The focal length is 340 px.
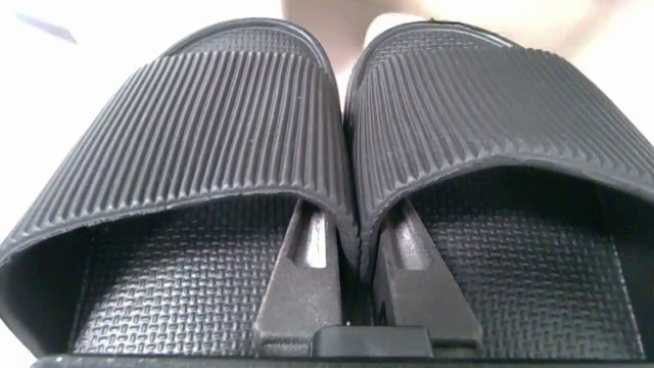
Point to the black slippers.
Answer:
[347, 133]

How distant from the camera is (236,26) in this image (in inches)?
5.75

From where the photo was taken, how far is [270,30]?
14.9 cm
